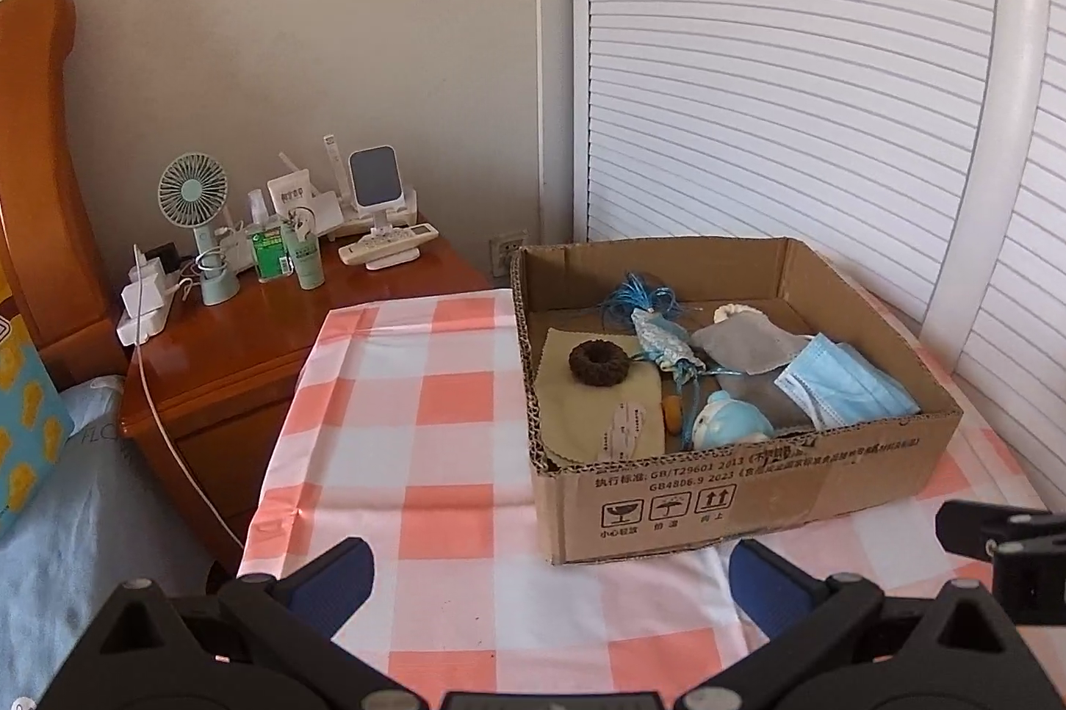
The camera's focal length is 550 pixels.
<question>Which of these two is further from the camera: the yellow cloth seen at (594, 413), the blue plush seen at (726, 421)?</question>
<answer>the yellow cloth</answer>
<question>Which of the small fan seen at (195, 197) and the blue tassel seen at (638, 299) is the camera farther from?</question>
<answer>the small fan</answer>
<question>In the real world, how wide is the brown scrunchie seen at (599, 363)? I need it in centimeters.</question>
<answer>about 4.3 cm</answer>
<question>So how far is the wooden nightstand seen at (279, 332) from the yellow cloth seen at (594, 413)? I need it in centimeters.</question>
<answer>about 42.8 cm</answer>
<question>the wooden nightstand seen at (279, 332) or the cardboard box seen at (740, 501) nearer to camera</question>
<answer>the cardboard box</answer>
